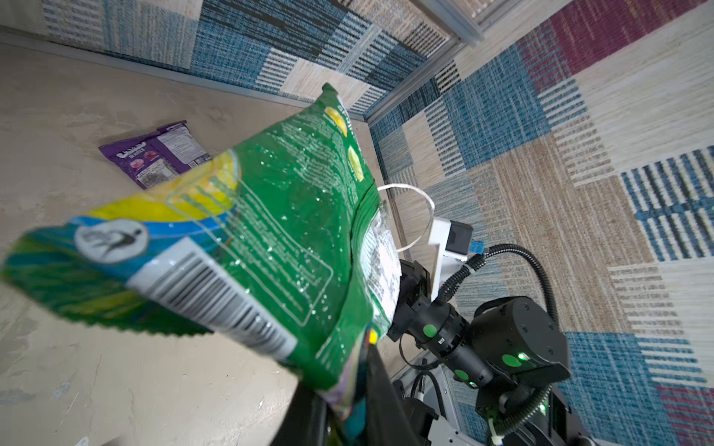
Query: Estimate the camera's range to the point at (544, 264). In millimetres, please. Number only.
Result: 566
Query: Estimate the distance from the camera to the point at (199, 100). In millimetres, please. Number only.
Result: 519
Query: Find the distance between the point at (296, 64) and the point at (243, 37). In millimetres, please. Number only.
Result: 133
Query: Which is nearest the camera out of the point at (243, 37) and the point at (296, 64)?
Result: point at (243, 37)
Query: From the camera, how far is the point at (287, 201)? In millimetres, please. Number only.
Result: 79
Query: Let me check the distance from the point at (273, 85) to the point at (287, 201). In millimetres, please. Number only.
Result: 663
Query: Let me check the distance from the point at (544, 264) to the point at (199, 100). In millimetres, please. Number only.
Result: 825
